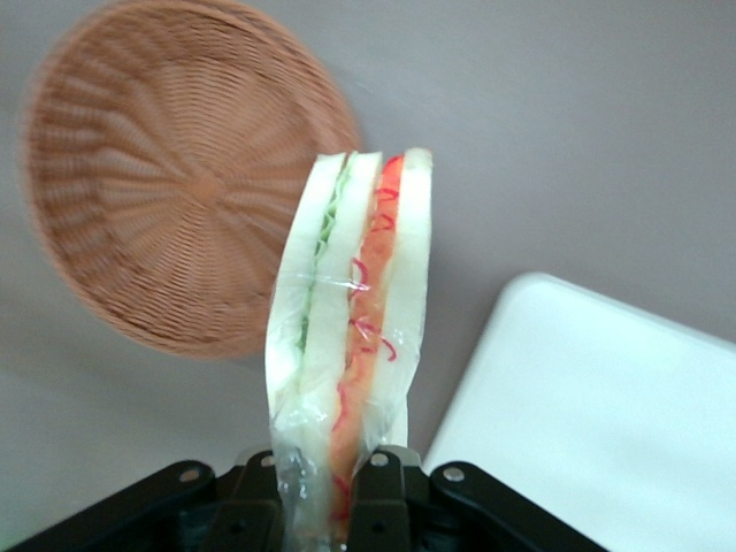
Where in the image can you see a cream tray? Write "null" for anything that's not in the picture.
(610, 426)

Work out how far the sandwich is from the camera's viewpoint. Report lengths in inches. Write "null" for anything that's not in the picture.
5.2

The surface at (263, 461) or the reddish-brown wicker basket @ (162, 160): which one is nearer the camera? Write "null" for anything that's not in the picture.
surface at (263, 461)

Compute the depth of the surface at (691, 330) in camera coordinates. Report lengths in inches.
15.9

For this photo, is the surface at (281, 284) or the surface at (691, 257) closer to the camera?
surface at (281, 284)

